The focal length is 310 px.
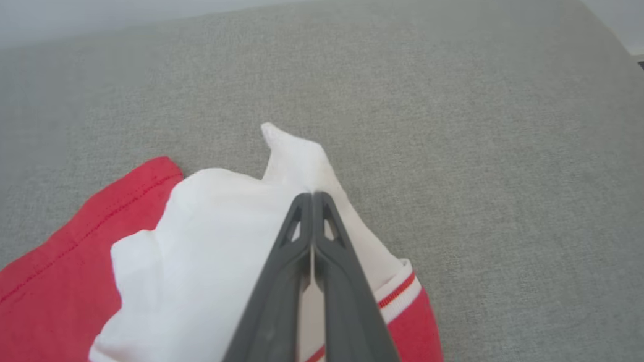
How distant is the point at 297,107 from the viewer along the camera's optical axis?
0.797 ft

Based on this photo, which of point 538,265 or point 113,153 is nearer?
point 538,265

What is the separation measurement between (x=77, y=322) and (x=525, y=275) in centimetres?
27.2

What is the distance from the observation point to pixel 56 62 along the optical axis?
29.2cm

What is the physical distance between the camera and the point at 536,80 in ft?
0.830

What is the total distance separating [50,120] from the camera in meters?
0.251

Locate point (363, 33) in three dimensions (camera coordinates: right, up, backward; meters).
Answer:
(0.039, 0.137, -0.285)

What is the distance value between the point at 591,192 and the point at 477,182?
0.081 meters

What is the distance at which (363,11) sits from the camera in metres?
0.304

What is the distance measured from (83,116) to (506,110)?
0.345m

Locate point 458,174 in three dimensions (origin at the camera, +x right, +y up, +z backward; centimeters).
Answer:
(9.5, 0.5, -21.0)

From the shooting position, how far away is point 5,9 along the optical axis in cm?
41.1

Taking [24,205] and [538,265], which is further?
[24,205]

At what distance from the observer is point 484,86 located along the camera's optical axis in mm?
249

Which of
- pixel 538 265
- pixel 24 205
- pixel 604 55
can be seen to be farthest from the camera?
pixel 604 55

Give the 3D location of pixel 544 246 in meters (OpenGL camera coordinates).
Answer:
(0.141, -0.041, -0.186)

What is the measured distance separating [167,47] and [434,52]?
249 millimetres

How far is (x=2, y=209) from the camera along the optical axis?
212 mm

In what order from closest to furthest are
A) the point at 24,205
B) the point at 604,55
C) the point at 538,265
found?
the point at 538,265 → the point at 24,205 → the point at 604,55

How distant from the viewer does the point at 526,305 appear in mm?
172

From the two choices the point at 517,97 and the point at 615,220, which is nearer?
the point at 615,220

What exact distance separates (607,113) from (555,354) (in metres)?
0.199

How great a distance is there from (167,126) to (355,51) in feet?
0.562
